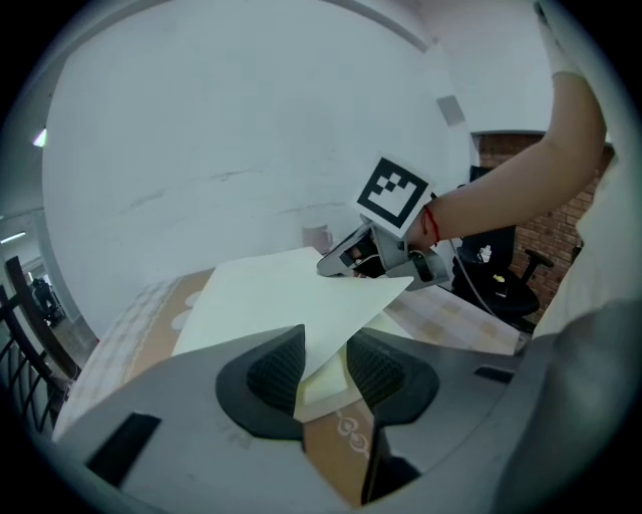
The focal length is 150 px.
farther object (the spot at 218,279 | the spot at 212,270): the spot at 212,270
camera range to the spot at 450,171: 0.868 m
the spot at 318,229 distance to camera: 0.441 m
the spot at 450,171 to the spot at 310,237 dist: 1.250 m
